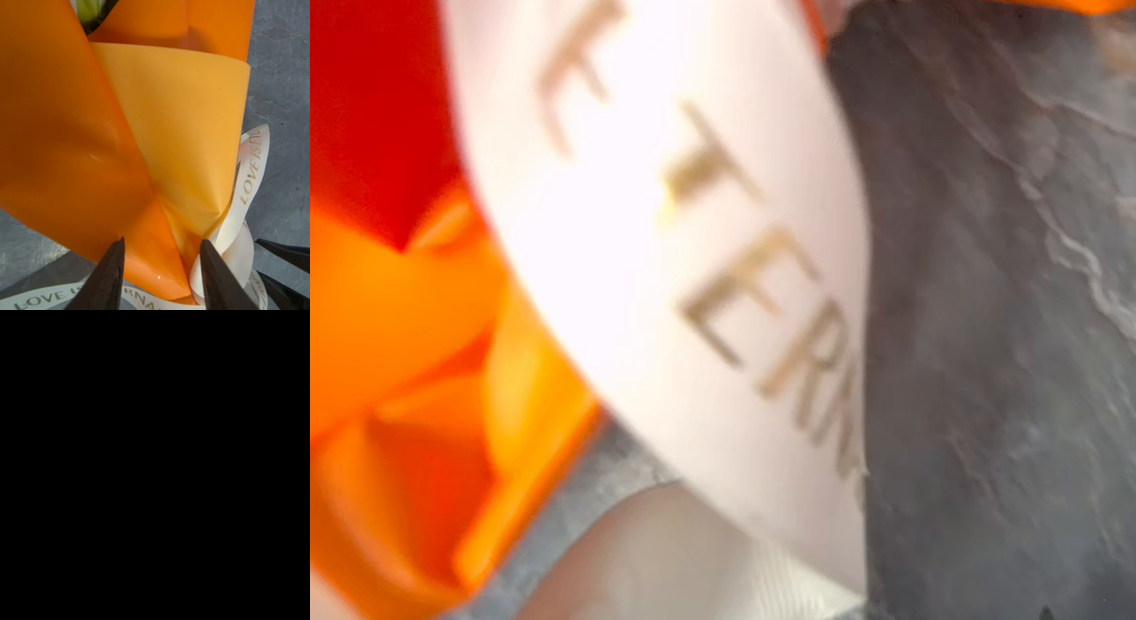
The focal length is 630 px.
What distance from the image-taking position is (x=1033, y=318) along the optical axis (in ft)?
0.33

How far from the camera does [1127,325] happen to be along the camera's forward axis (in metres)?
0.10

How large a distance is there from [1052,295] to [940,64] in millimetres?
43

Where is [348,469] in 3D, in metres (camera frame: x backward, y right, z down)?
(-0.072, -0.032, 0.014)

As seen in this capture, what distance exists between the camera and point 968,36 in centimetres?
10.3

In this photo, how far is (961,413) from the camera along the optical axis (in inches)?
4.20

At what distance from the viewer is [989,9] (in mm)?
102

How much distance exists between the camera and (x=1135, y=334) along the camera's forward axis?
0.317 ft

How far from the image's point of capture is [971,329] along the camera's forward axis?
0.10 metres

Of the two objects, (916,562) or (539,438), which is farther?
(916,562)

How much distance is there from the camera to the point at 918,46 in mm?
106

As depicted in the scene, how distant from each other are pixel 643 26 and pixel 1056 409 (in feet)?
0.29

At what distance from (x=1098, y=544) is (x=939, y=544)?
2.9 cm

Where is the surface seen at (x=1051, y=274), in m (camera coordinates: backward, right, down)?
(-0.101, 0.058, -0.006)

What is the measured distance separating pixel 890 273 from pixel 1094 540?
0.194 ft

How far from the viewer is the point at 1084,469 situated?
0.10 m

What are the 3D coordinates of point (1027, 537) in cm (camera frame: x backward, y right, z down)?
(-10.4, 5.4, 3.9)
